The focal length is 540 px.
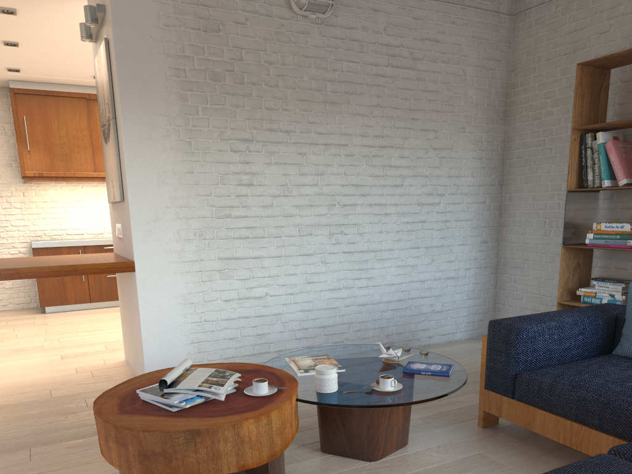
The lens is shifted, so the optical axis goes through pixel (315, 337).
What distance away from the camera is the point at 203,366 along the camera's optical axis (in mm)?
2780

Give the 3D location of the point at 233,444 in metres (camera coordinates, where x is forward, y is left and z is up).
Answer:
(2.04, 0.31, -0.41)

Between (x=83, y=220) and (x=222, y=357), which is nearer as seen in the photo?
(x=222, y=357)

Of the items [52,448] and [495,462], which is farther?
[52,448]

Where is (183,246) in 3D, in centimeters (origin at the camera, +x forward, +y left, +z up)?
(372, 92, 63)

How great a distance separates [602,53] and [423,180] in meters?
1.55

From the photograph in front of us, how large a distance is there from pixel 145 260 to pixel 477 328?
10.3 feet

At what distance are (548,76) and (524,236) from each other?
130cm

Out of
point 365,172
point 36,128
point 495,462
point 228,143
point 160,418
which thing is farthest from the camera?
point 36,128

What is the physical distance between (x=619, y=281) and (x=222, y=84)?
10.1 ft

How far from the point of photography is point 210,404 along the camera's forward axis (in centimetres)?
223

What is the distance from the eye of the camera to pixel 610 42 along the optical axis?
155 inches

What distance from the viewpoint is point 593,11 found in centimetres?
401

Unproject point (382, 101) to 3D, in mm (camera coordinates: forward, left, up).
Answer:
(4223, -526, 1851)

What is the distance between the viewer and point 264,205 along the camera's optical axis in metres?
3.94

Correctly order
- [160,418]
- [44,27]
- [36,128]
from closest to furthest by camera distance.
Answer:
[160,418] → [44,27] → [36,128]

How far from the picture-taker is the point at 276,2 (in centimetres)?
369

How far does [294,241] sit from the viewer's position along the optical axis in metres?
4.10

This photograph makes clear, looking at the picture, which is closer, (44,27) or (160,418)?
(160,418)

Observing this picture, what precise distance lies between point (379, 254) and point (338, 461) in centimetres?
227

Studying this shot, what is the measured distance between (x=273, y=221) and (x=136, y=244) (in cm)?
100

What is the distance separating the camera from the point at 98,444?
116 inches

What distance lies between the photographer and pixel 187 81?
3529 millimetres
